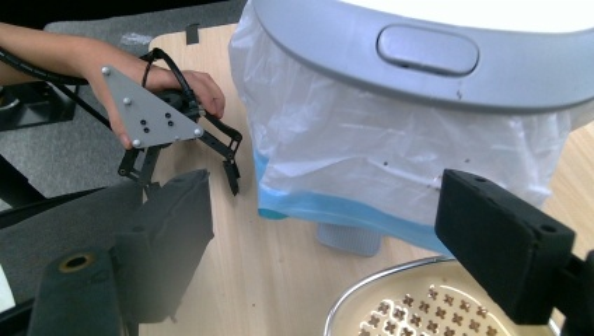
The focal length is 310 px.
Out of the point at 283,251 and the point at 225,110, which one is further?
the point at 225,110

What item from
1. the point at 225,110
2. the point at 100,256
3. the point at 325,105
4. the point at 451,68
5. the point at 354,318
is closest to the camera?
the point at 100,256

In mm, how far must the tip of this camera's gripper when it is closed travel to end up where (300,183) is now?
68

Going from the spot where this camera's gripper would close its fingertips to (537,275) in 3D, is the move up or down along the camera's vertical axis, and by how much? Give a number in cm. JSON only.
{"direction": "down", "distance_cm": 1.6}

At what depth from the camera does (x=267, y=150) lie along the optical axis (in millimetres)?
204

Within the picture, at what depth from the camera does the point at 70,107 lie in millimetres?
1283

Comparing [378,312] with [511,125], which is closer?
[511,125]

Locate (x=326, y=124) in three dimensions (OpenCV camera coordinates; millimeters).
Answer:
(15, -22, 153)

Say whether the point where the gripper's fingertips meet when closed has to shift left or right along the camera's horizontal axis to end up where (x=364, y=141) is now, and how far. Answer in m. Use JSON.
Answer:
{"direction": "right", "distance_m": 0.026}

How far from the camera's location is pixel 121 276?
64 millimetres

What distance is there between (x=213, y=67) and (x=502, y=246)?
47.1 cm

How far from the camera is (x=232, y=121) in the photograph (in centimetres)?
42.0

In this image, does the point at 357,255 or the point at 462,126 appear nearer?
the point at 462,126

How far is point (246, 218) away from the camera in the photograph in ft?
1.156

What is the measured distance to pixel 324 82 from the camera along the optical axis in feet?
0.453

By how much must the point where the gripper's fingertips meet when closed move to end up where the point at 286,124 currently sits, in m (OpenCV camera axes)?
(-0.014, -0.029, 0.047)

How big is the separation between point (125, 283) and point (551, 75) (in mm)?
161

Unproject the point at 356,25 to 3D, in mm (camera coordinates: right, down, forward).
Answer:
(26, -62, 132)

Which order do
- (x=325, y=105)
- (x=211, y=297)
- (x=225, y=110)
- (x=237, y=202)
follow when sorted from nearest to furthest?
(x=325, y=105) < (x=211, y=297) < (x=237, y=202) < (x=225, y=110)

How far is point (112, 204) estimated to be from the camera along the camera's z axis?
43.7 cm

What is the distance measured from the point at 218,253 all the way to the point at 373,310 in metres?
0.186

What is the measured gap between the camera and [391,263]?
0.326 metres

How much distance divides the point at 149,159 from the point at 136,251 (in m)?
0.278

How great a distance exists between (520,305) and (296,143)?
4.60 inches

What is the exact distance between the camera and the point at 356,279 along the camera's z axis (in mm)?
319

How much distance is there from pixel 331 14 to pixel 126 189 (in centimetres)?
43.9

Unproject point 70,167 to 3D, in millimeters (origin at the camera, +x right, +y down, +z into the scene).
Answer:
(-856, -1, 1146)
